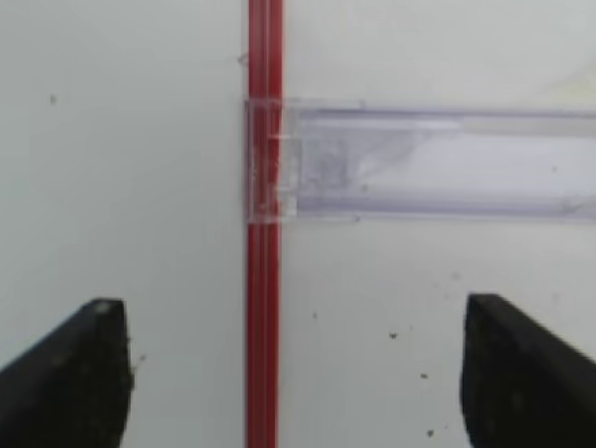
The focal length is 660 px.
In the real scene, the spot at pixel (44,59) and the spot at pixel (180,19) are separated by 4.4 centimeters, point to point.
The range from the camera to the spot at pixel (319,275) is 22.5 centimeters.
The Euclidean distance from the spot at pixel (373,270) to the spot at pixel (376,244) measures 0.9 centimeters.
